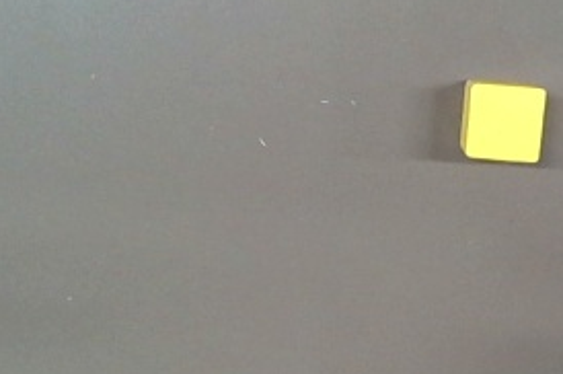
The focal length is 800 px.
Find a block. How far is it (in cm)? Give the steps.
Pixel: (502, 111)
Edges: (464, 118), (544, 126)
Size in pixels = sqrt((544 - 464)^2 + (126 - 118)^2) = 80 px
Physical size: about 5.4 cm
Distance from the camera = focal length * physical size / size in pixels = 800 * 5.4 / 80 = 54.0 cm
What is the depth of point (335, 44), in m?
0.566
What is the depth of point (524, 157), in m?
0.534
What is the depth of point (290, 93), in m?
0.574
